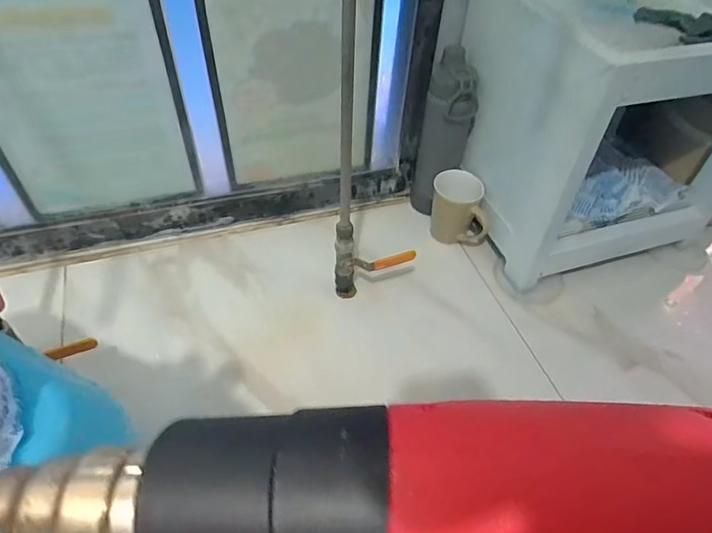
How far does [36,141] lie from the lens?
2.068 ft

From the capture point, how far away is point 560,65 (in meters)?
0.555

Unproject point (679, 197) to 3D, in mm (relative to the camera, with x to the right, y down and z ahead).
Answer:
(527, -113, 764)

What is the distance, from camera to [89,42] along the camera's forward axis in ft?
1.898

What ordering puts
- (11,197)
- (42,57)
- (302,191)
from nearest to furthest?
(42,57) < (11,197) < (302,191)

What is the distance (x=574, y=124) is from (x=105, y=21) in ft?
1.793

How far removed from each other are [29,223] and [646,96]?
31.88 inches

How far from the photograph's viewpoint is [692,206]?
2.456ft

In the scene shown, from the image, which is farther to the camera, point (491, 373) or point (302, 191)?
point (302, 191)

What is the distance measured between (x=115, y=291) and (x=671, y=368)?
2.587 feet

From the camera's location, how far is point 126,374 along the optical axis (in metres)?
0.625

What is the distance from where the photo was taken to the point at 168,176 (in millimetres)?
720

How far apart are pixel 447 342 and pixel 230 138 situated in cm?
42.6

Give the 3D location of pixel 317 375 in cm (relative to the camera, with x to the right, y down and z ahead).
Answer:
(-4.9, 14.1, 62.8)

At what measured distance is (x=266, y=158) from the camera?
0.751m

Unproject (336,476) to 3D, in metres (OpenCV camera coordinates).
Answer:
(-0.005, 0.060, 0.138)

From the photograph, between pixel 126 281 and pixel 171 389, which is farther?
pixel 126 281

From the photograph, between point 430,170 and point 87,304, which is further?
point 430,170

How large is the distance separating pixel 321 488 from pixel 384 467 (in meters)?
0.019

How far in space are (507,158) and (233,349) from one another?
1.537 feet

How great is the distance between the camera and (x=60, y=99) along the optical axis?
609mm

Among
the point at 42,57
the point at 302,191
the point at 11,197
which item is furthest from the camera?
the point at 302,191

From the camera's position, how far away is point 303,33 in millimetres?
642
